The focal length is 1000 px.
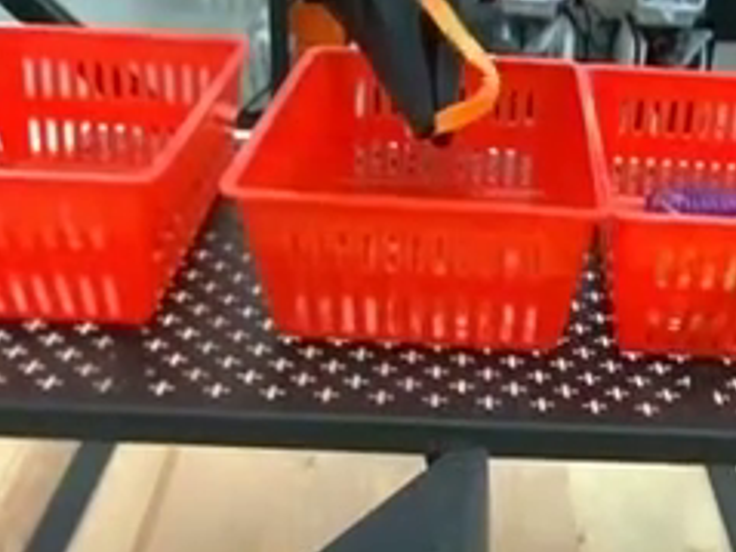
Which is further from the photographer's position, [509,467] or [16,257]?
[509,467]

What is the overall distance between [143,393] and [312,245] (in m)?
0.066

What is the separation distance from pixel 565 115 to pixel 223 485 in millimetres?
229

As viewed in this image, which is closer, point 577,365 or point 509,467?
point 577,365

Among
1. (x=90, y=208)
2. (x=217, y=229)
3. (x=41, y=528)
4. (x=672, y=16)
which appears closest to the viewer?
(x=90, y=208)

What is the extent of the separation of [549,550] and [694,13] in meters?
1.815

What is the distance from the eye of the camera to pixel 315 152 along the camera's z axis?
1.298 feet

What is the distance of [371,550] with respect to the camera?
7.7 cm

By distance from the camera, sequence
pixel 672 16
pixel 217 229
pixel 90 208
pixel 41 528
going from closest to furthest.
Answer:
pixel 90 208 → pixel 217 229 → pixel 41 528 → pixel 672 16

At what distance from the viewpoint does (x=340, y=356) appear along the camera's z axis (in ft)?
1.042

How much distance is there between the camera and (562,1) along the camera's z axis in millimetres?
2075

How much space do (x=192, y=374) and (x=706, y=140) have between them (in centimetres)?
23.9

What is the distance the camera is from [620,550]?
0.426 m

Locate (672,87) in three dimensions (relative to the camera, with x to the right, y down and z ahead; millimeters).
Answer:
(129, -80, 407)

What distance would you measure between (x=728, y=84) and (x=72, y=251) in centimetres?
26.5

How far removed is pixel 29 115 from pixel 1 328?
0.134 m

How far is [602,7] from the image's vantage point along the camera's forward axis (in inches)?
81.00

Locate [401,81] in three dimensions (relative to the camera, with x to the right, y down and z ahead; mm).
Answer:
(12, -61, 319)

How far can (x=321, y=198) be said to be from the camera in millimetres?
290

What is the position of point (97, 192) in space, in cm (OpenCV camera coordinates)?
(-7.6, -2.3, 30.0)

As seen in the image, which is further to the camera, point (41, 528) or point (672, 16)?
point (672, 16)

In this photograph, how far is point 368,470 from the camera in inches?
18.83

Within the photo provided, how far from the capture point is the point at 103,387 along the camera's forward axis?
305mm
